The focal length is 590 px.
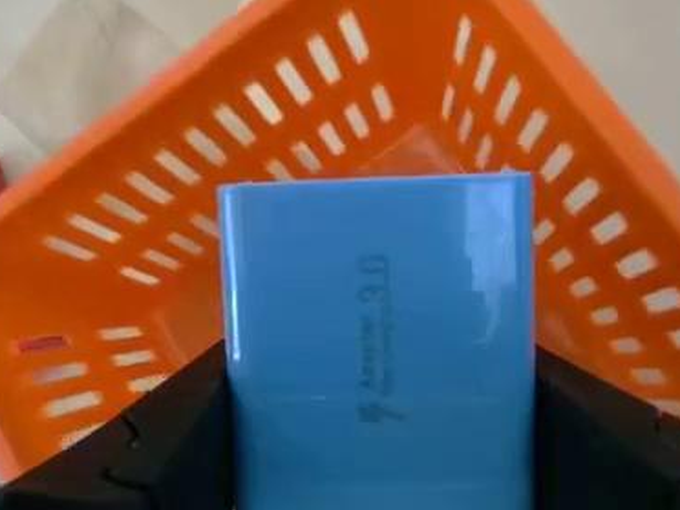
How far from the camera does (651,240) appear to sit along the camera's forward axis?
0.09 m

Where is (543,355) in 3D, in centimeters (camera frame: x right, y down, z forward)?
(3.3, 1.7, 9.8)

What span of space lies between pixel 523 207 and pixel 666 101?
8.2cm

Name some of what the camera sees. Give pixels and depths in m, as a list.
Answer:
- blue block (379, 351): 0.079 m

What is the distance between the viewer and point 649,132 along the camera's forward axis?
0.446 feet

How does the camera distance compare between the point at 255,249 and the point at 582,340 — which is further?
the point at 582,340

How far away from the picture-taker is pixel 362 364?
0.08 meters

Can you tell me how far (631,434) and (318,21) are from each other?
8.0 cm

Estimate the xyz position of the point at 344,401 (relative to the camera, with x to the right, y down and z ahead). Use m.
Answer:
(0.001, 0.020, 0.080)

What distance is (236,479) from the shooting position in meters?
0.08

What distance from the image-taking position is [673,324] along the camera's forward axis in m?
0.10

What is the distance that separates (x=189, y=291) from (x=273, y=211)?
3.12 inches

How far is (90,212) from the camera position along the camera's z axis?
116 millimetres

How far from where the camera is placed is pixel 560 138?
9.6 centimetres

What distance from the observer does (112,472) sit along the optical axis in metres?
0.06

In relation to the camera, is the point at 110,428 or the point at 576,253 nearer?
the point at 110,428

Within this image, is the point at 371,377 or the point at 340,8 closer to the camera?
the point at 371,377
